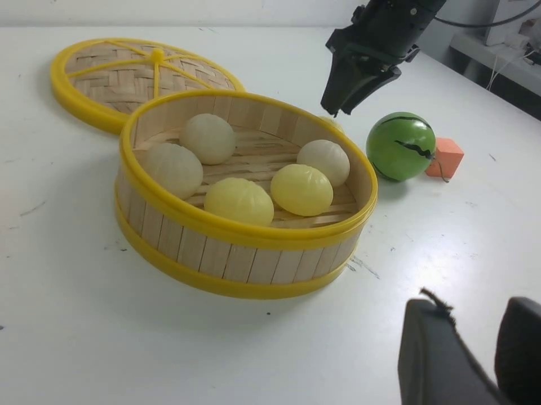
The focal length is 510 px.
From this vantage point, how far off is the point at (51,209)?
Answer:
The camera is 41.0 centimeters from the point at (51,209).
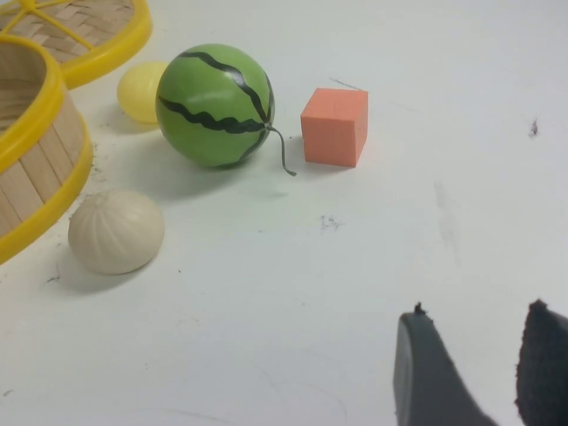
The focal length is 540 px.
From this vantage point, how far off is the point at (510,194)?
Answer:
The camera is 31.7 centimeters from the point at (510,194).
